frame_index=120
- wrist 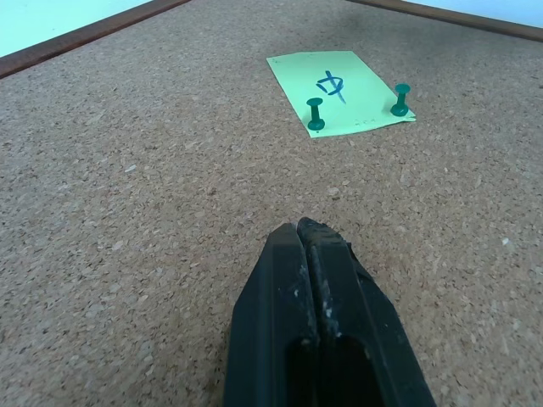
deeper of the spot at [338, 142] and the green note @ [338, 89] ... the green note @ [338, 89]
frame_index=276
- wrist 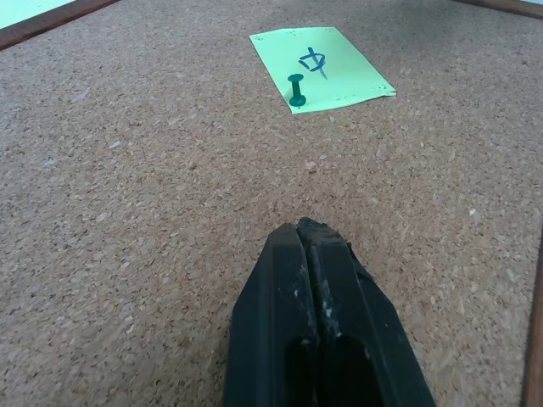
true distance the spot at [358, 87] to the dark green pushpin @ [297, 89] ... 3.2 centimeters
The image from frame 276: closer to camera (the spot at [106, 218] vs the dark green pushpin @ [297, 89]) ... the spot at [106, 218]
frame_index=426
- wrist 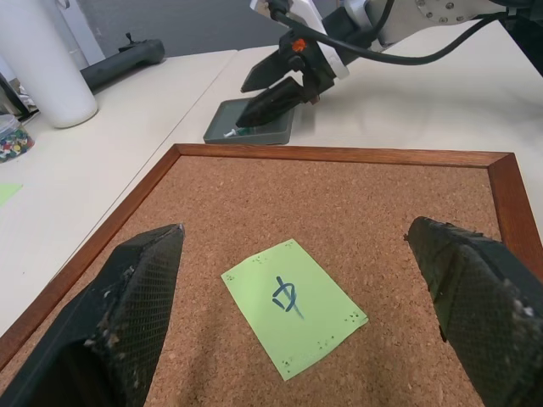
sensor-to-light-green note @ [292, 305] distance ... 18.4 centimeters
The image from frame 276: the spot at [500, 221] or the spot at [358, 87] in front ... the spot at [500, 221]
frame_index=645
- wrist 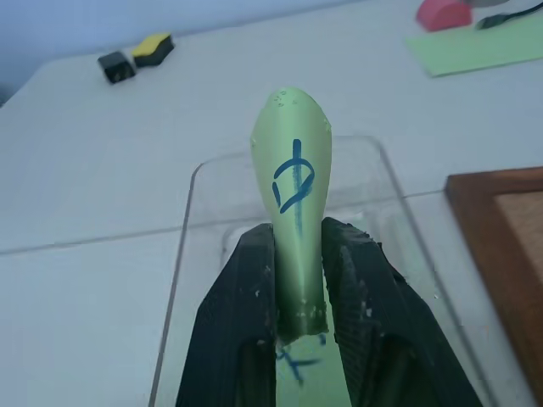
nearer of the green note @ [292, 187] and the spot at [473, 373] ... the green note @ [292, 187]
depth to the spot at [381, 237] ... 20.1 centimeters
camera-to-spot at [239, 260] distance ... 7.2 centimeters
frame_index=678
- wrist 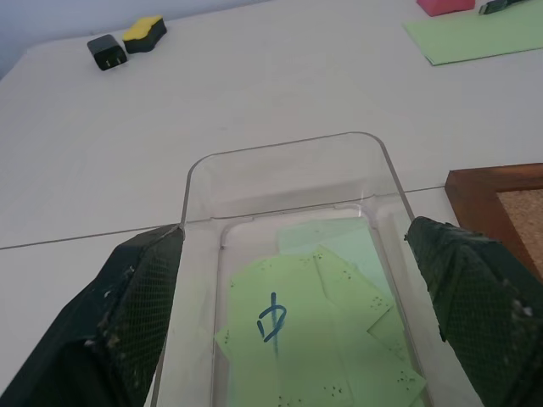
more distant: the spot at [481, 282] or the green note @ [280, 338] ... the green note @ [280, 338]
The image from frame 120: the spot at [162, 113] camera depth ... 15.4 centimeters
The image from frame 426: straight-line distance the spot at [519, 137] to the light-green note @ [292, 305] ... 23.3 centimeters
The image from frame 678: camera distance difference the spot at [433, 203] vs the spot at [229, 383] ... 5.0 centimeters
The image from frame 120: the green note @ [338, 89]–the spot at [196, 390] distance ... 14.7 centimeters
